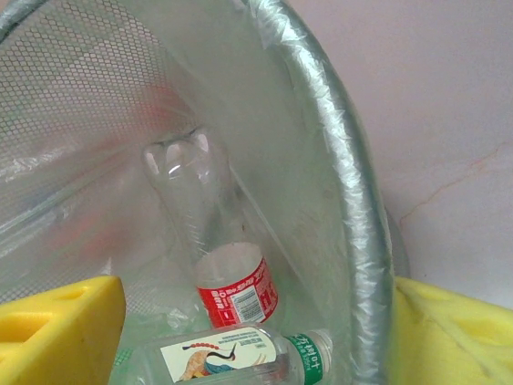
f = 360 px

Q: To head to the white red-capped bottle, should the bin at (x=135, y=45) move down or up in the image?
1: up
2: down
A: 2
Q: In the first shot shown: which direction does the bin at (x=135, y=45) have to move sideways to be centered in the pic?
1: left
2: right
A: 2
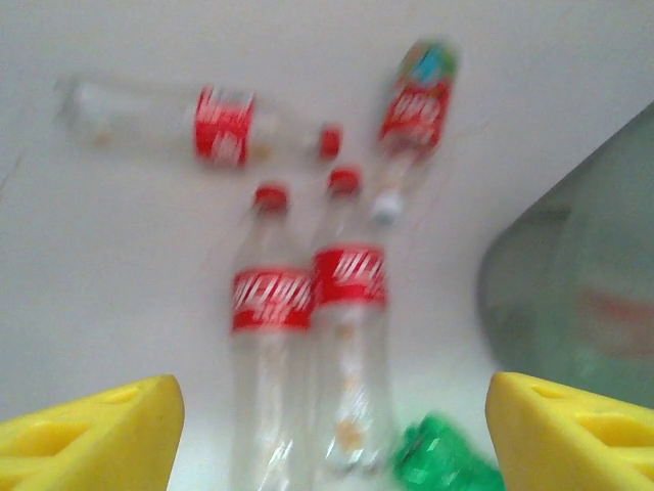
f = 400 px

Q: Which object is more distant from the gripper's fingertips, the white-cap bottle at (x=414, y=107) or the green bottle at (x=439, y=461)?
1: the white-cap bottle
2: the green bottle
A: 1
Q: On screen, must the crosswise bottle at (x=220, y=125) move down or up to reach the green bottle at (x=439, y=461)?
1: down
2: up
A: 1
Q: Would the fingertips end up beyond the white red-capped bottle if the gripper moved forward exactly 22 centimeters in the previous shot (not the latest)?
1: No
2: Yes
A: 2
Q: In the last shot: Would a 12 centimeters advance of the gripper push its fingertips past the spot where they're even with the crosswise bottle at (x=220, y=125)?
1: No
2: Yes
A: 1
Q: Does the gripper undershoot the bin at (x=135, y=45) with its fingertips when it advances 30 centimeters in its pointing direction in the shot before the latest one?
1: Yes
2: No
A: 2
